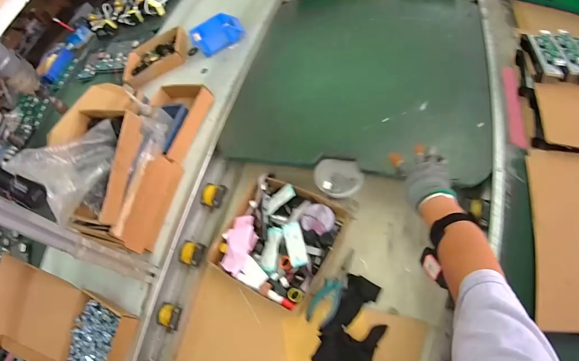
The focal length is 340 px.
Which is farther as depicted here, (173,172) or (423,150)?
(173,172)

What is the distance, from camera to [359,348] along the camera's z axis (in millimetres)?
545

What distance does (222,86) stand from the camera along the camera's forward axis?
0.906 m

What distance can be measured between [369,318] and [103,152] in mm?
566

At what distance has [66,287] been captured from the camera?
2.146ft

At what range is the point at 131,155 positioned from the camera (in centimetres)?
58.1

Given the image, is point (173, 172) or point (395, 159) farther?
point (173, 172)

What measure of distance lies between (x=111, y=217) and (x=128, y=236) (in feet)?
0.205

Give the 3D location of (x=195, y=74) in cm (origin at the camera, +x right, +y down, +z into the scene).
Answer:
(-27.0, -32.2, 96.1)

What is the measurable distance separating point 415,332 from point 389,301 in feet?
0.253

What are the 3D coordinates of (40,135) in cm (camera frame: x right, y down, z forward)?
(-114.7, -25.7, 128.8)

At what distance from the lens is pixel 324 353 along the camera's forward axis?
55.8 centimetres

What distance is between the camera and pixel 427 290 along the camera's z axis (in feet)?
1.882

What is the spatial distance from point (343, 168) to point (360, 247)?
0.181 metres

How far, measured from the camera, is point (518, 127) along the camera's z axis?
578 millimetres

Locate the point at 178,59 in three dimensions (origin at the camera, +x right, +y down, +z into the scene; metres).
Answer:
(-0.342, -0.396, 1.010)

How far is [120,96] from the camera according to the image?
2.899ft

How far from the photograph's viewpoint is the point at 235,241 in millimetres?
697

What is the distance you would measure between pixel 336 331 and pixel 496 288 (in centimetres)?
35.8

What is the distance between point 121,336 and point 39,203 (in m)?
0.373
